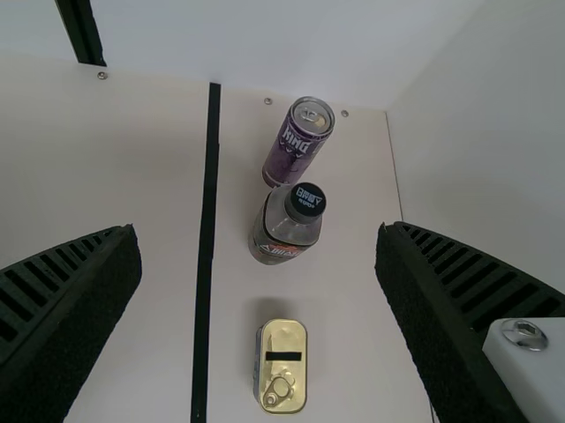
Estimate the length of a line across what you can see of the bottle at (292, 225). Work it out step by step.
Actual size ≈ 7.1 cm
Edge pixels: (260, 210), (318, 238)
Apparent size = √((318 - 260)² + (238 - 210)²) = 64 px
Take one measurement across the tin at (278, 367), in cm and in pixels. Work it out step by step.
Actual size ≈ 6.0 cm
Edge pixels: (254, 367), (305, 367)
Apparent size = 305 - 254 = 51 px
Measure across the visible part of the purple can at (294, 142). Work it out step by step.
Actual size ≈ 5.2 cm
Edge pixels: (278, 134), (316, 153)
Apparent size = √((316 - 278)² + (153 - 134)²) = 42 px
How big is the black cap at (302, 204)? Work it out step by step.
Actual size ≈ 4.1 cm
Edge pixels: (290, 217), (318, 189)
Apparent size = √((318 - 290)² + (217 - 189)²) = 40 px
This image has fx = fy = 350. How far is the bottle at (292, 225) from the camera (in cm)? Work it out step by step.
Depth = focal length · actual size / apparent size = 350 · 7.1 / 64 = 38.8 cm
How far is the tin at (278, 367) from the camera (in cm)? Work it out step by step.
Depth = focal length · actual size / apparent size = 350 · 6.0 / 51 = 41.2 cm
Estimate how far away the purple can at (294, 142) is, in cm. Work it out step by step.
Depth = focal length · actual size / apparent size = 350 · 5.2 / 42 = 43.3 cm
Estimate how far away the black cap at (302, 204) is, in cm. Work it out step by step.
Depth = focal length · actual size / apparent size = 350 · 4.1 / 40 = 35.9 cm
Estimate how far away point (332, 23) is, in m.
0.471
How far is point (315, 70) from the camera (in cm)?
55.0
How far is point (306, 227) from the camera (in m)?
0.365
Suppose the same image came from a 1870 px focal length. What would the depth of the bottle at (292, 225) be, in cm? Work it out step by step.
Depth = focal length · actual size / apparent size = 1870 · 7.1 / 64 = 207.5 cm
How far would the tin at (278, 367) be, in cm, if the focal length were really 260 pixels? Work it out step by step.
Depth = focal length · actual size / apparent size = 260 · 6.0 / 51 = 30.6 cm
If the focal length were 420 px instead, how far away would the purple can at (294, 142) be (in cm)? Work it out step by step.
Depth = focal length · actual size / apparent size = 420 · 5.2 / 42 = 52.0 cm
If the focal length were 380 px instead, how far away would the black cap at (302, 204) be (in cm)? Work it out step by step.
Depth = focal length · actual size / apparent size = 380 · 4.1 / 40 = 38.9 cm
